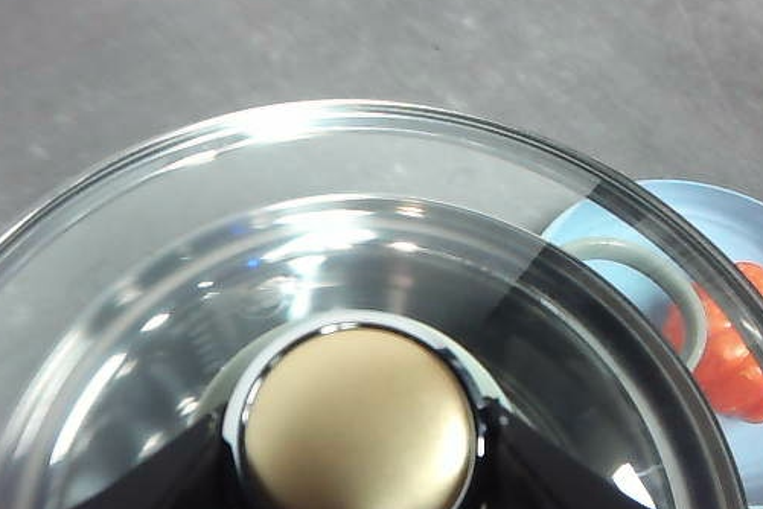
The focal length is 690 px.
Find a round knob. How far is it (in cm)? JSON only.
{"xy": [361, 425], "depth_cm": 10.8}
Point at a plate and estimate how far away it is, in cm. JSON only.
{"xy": [753, 232], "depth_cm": 43.8}
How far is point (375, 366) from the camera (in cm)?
11.2
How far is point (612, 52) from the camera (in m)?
0.534
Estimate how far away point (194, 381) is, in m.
0.183
